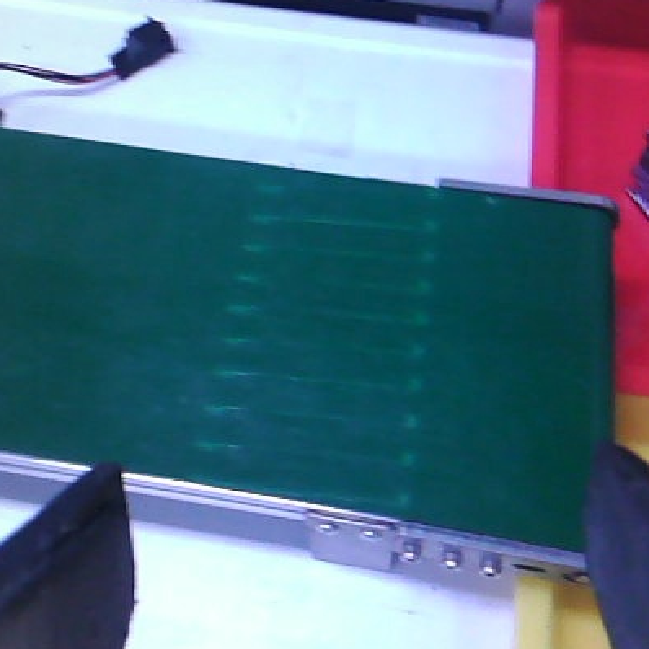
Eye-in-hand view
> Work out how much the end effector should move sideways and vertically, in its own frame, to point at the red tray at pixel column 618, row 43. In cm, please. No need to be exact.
right: 16 centimeters and up: 4 centimeters
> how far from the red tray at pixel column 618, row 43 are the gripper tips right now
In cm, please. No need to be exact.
45 centimeters
